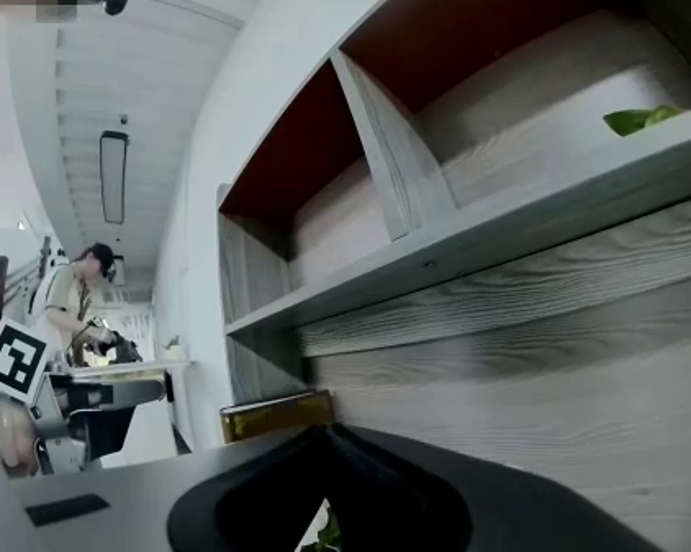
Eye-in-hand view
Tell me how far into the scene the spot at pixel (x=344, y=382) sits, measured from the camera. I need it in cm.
33.9

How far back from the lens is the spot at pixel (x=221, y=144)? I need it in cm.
92.8

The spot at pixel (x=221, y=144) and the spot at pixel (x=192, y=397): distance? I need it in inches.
54.3

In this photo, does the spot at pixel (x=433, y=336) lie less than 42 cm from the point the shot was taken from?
Yes

